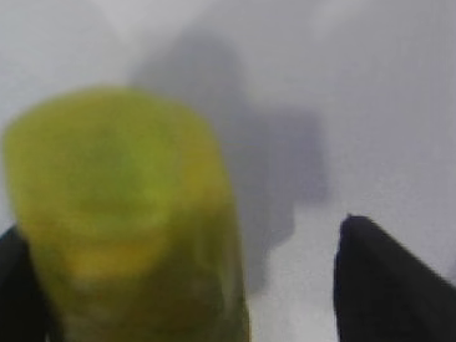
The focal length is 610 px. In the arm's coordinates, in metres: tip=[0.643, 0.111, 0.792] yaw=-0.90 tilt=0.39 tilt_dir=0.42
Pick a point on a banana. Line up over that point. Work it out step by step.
Banana: pixel (132, 245)
Spot straight below the gripper: (193, 261)
Offset right in the image ~ -0.012 m
Offset up in the image ~ 0.007 m
Image right, in the arm's axes = (cos(yaw), sin(yaw)) = (cos(-0.90), sin(-0.90)) = (0.622, -0.783)
Image up, in the arm's axes = (-sin(yaw), cos(yaw)) = (0.783, 0.622)
Move = offset right * image right + offset up * image up = -0.012 * (0.622, -0.783) + 0.007 * (0.783, 0.622) = (-0.002, 0.014) m
Goal = tip + move = (0.643, 0.111) + (-0.002, 0.014) = (0.641, 0.125) m
Distance to move = sqrt((-0.002)**2 + 0.014**2) = 0.014 m
Lined up before the move (within 0.02 m)? 0.014 < 0.02, so yes
